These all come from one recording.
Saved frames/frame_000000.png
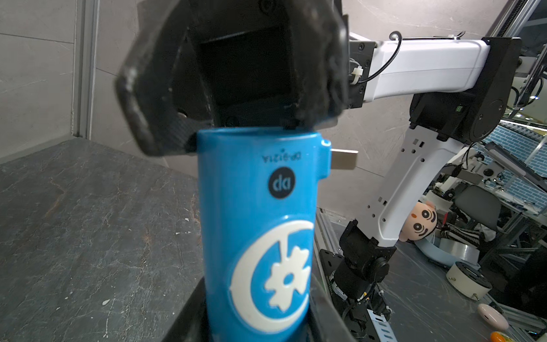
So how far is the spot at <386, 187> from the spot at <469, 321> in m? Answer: 0.444 meters
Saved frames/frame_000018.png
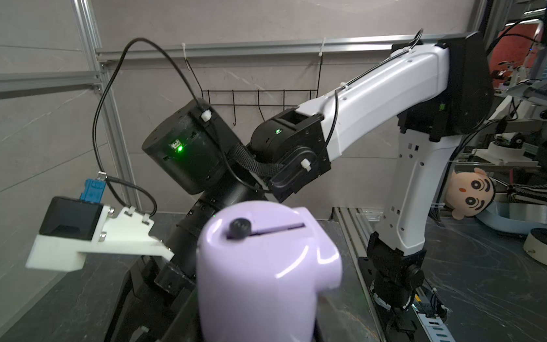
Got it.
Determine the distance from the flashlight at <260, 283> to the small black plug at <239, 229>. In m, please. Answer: 0.016 meters
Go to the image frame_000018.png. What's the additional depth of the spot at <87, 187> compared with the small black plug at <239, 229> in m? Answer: 0.108 meters
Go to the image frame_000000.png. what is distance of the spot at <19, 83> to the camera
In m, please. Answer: 0.428 meters
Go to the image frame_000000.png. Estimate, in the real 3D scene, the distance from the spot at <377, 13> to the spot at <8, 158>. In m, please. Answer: 0.929 meters
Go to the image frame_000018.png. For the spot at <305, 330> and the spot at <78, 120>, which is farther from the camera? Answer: the spot at <78, 120>
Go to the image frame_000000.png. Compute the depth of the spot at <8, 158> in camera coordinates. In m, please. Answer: 0.423 meters
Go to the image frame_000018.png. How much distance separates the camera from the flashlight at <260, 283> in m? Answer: 0.061 meters
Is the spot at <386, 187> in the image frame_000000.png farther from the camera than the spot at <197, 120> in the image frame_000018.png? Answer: yes
